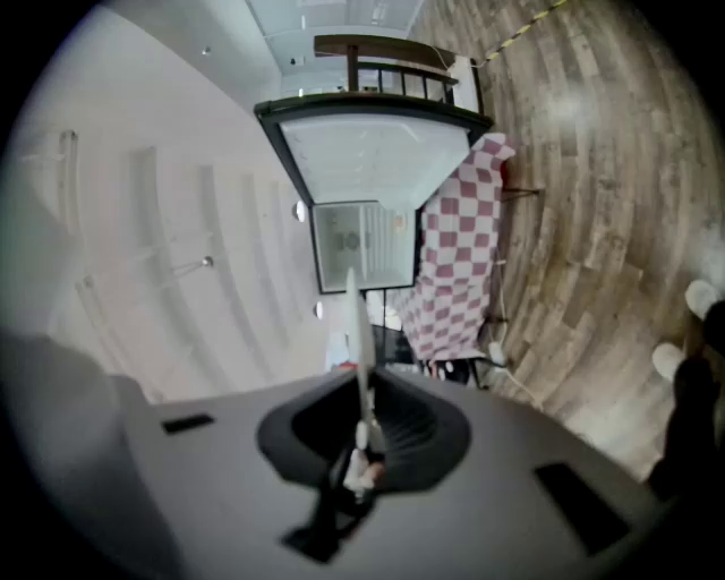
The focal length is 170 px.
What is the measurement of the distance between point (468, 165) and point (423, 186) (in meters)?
0.270

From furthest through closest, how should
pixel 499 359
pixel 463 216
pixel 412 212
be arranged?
1. pixel 499 359
2. pixel 412 212
3. pixel 463 216

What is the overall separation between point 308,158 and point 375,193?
0.260m

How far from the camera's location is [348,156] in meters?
0.348

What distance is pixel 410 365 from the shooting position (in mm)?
1449

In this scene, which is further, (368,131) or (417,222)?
(417,222)

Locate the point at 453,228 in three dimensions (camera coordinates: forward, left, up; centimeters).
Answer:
(60.1, -33.8, 22.2)

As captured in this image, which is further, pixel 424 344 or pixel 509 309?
pixel 509 309

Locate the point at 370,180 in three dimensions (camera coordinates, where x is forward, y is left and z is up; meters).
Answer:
(0.461, -0.014, 0.312)

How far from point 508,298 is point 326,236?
50.45 inches

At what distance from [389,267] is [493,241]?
0.542 m

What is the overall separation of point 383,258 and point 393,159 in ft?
1.942

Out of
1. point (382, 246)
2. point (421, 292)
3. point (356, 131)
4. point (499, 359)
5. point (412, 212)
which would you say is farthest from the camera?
point (499, 359)

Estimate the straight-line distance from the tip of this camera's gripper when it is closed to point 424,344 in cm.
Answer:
83.0

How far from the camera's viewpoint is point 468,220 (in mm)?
595

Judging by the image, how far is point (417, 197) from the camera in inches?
20.70

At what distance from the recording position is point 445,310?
2.493 ft

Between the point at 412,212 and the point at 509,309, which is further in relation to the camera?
the point at 509,309

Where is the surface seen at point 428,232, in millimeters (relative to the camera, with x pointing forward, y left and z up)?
(655, -253, 215)

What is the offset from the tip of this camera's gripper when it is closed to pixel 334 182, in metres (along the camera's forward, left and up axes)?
(0.353, 0.087, 0.359)

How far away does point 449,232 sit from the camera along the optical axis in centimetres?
60.5

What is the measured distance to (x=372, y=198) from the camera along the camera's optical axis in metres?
0.551

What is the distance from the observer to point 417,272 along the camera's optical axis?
0.779 metres

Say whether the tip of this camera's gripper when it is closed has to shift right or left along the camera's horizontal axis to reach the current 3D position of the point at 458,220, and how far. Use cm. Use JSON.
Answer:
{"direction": "right", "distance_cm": 36.1}

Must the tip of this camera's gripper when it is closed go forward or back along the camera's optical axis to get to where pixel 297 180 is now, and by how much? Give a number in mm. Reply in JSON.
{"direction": "forward", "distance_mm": 298}

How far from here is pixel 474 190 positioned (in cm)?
55.0

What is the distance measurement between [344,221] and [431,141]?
0.602 metres
